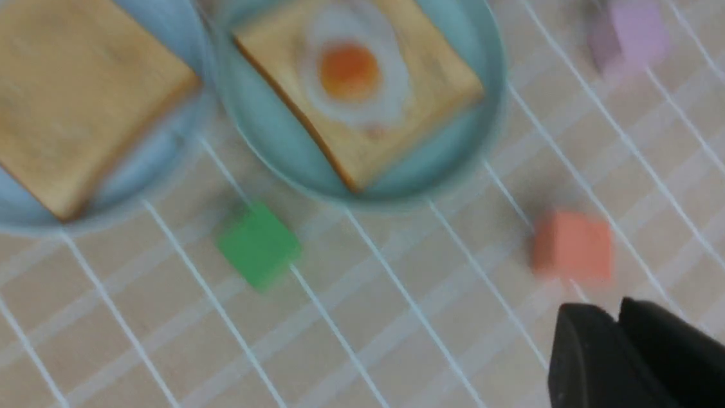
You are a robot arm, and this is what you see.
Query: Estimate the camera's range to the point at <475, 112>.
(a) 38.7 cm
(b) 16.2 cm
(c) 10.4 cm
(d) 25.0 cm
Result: a
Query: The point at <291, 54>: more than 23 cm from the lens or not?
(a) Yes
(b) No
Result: a
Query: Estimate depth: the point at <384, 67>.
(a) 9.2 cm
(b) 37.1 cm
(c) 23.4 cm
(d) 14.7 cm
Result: b
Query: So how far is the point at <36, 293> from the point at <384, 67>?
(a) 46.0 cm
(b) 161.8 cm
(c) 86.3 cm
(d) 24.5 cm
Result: d
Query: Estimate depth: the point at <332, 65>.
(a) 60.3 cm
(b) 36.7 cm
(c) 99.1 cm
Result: b
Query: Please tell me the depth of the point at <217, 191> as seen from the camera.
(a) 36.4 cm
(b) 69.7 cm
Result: a
